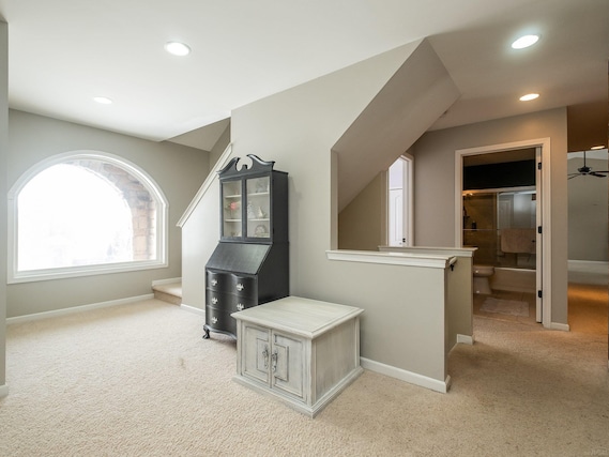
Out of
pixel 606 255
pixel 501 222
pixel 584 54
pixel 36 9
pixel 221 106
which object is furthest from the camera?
pixel 606 255

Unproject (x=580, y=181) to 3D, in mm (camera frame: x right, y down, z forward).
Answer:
(7793, -1332, 8870)

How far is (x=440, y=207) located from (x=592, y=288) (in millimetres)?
3726

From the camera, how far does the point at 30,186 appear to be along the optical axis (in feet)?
11.8

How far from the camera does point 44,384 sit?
209 cm

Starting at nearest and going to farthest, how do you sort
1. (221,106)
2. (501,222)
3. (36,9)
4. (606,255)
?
(36,9)
(221,106)
(501,222)
(606,255)

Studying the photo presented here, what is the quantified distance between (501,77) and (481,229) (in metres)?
3.07

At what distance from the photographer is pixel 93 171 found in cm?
420

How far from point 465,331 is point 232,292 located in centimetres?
226

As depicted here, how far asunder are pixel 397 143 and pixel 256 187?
1675mm

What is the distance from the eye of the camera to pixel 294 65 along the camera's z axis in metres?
2.60

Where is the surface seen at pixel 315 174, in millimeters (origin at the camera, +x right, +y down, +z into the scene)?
(92, -498, 2803)

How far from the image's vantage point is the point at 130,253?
4.61 metres

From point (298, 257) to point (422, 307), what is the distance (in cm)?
119

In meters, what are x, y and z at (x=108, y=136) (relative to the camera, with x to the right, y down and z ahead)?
(-2.85, -1.33, 4.22)

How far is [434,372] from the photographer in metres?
2.15

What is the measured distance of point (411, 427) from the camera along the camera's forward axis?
1724mm

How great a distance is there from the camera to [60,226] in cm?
389

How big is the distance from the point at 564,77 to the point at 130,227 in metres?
5.62

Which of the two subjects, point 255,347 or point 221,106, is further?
point 221,106

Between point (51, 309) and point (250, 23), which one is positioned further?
point (51, 309)

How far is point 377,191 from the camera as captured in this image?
4105 mm

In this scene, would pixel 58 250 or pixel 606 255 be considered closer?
pixel 58 250
